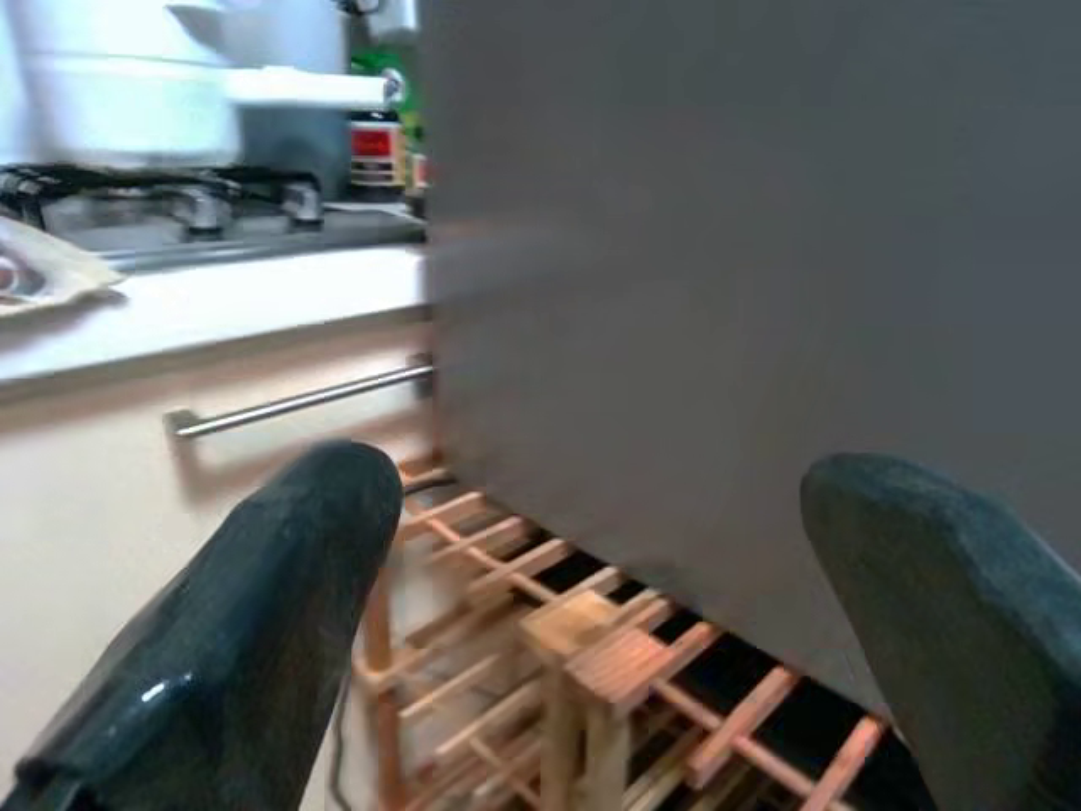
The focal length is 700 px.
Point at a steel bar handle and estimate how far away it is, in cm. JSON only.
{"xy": [186, 423], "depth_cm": 45.0}
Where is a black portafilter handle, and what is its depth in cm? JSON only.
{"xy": [963, 607], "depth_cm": 6.8}
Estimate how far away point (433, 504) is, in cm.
56.0
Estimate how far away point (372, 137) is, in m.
0.807
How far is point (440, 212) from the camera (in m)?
0.489
